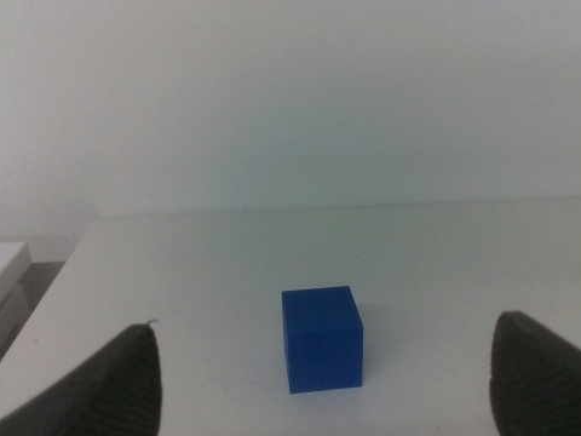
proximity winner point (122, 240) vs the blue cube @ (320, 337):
the blue cube @ (320, 337)
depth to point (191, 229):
61 centimetres
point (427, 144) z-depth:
61 centimetres
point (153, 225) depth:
62 centimetres
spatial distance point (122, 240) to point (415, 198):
33 centimetres
